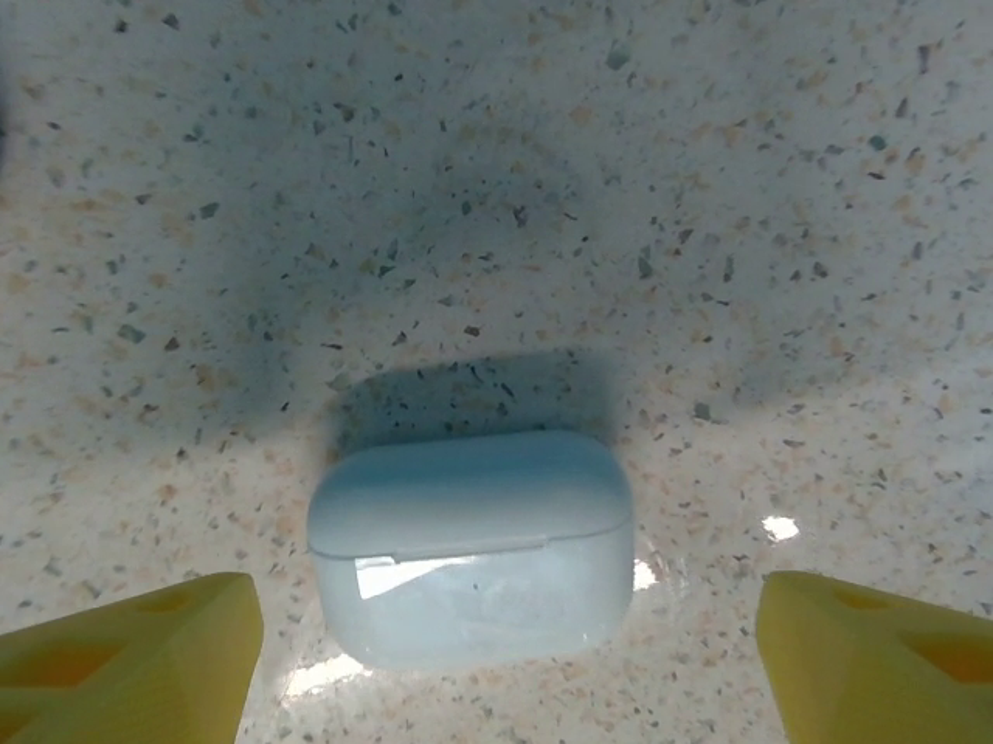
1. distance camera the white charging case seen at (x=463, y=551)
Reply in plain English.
Maybe 10.4 cm.
